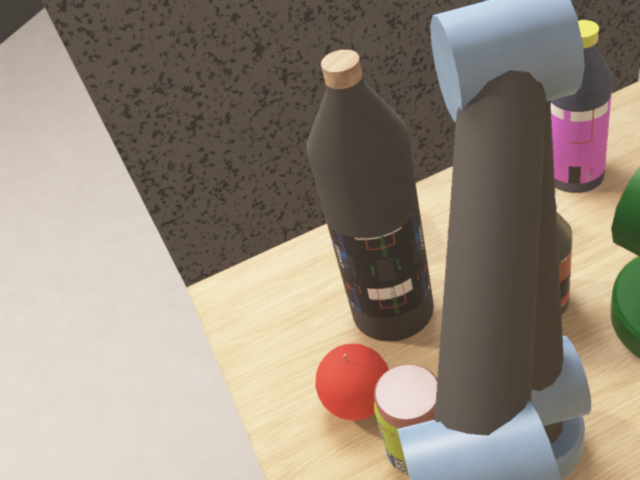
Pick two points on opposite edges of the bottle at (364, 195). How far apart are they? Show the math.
Actual span ≈ 8.5 cm
Endpoints: (321, 202), (416, 188)
Span in pixels = √((416 − 321)² + (202 − 188)²) = 96 px
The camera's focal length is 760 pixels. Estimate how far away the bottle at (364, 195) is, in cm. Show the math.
Distance from the camera = focal length × actual span ÷ span in pixels = 760 × 8.5 ÷ 96 = 67.3 cm
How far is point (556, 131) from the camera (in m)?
0.825
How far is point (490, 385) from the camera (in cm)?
38.1
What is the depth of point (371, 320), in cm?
76.1
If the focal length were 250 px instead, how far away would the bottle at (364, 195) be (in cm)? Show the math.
Distance from the camera = focal length × actual span ÷ span in pixels = 250 × 8.5 ÷ 96 = 22.1 cm
